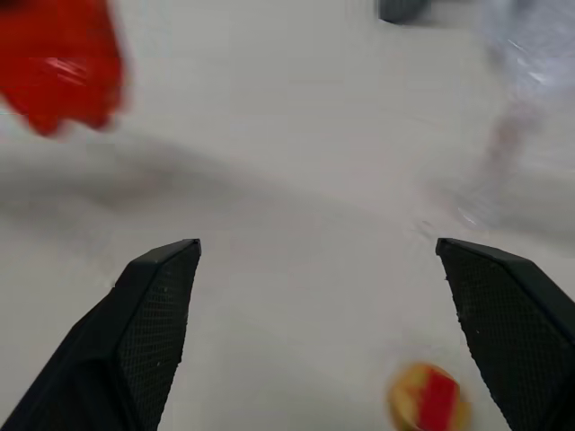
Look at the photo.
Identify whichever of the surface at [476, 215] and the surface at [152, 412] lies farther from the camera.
Looks like the surface at [476, 215].

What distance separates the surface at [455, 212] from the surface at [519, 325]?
About 0.174 m apart.

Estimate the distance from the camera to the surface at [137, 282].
That's 0.070 m.

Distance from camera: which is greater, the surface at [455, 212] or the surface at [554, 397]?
Probably the surface at [455, 212].

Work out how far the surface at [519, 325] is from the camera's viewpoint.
It's roughly 0.069 m from the lens.

